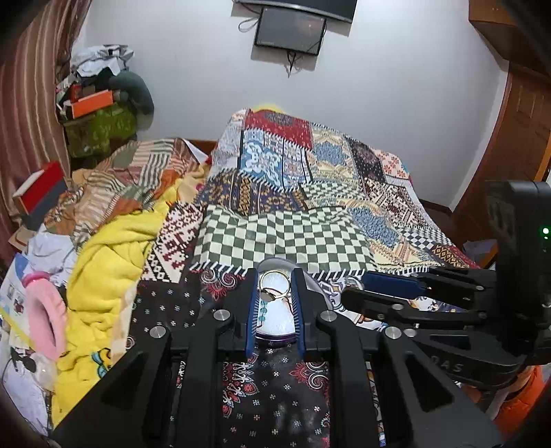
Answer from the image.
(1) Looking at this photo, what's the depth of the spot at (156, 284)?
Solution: Somewhere near 8.7 inches.
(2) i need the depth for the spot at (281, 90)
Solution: I'd estimate 47.4 inches.
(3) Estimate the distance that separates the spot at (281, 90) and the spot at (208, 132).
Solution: Around 23.5 inches.
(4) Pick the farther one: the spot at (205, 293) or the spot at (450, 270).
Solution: The spot at (205, 293), I'd say.
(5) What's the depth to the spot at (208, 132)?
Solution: Close to 54.7 inches.
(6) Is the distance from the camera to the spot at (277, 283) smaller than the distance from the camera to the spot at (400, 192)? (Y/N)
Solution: Y
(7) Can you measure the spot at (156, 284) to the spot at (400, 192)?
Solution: Close to 30.0 inches.
